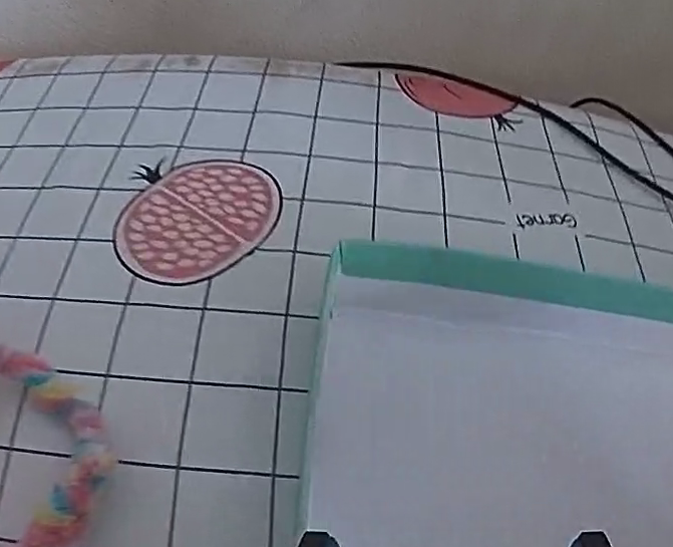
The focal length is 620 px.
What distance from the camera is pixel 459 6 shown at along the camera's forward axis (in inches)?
14.05

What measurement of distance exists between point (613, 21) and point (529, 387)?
27.5 centimetres

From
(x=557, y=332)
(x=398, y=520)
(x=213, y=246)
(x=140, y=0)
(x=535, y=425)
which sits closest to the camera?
(x=398, y=520)

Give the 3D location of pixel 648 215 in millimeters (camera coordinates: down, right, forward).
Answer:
(-33, 149, 273)

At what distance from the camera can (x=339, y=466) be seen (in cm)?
17.5

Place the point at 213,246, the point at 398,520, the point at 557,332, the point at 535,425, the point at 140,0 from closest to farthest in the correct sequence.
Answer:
1. the point at 398,520
2. the point at 535,425
3. the point at 557,332
4. the point at 213,246
5. the point at 140,0

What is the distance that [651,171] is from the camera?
29.8 centimetres

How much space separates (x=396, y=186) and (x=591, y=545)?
189mm

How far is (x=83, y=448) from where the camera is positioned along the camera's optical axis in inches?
6.37

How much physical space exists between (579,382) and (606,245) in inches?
3.23

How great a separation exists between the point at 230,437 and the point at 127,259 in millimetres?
85

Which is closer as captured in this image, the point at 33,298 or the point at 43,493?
the point at 43,493

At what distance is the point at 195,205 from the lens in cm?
24.6

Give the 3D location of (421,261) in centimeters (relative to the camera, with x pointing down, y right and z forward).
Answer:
(-0.4, 2.7, 19.9)

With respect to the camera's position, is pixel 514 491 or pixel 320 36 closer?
pixel 514 491

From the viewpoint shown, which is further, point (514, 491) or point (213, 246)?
point (213, 246)

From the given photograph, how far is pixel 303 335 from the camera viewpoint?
0.686 feet

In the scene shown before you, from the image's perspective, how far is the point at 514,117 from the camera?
1.019 feet

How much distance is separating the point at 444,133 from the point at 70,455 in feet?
0.71

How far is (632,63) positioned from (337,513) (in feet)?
1.15

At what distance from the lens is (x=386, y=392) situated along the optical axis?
0.630 ft

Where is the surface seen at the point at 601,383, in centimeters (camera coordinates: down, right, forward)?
(3.7, 9.3, 20.0)

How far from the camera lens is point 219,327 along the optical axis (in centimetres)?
20.9
